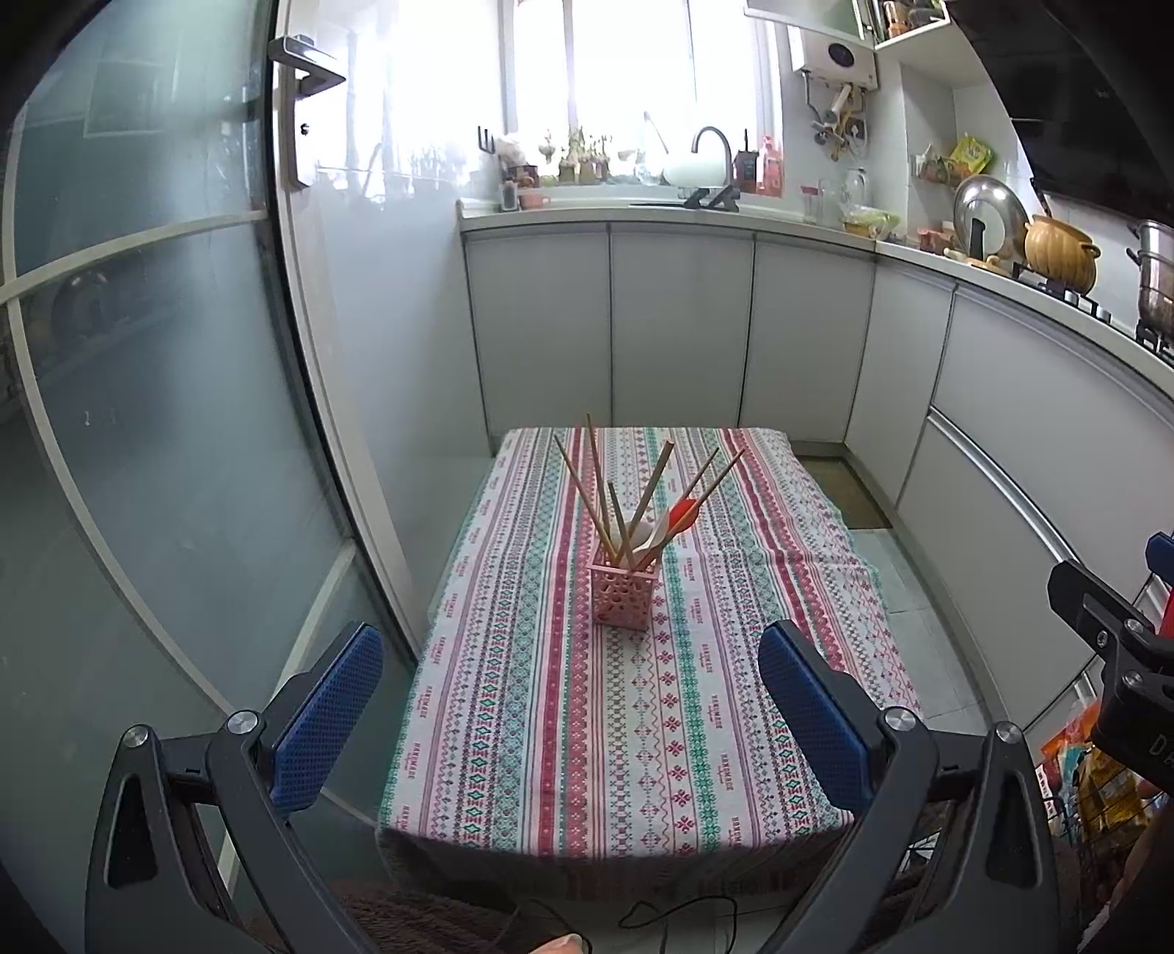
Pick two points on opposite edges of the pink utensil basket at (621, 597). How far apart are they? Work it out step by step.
Physical size: about 6.9 cm
Edges: (590, 582), (652, 594)
Size in pixels = sqrt((652 - 590)^2 + (594 - 582)^2) = 63 px
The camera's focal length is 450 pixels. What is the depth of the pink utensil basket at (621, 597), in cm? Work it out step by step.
Distance = focal length * physical size / size in pixels = 450 * 6.9 / 63 = 49.3 cm
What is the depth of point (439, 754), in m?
0.39
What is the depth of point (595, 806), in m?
0.34
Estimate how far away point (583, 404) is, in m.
1.36
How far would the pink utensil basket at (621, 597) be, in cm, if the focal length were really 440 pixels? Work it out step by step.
Distance = focal length * physical size / size in pixels = 440 * 6.9 / 63 = 48.2 cm
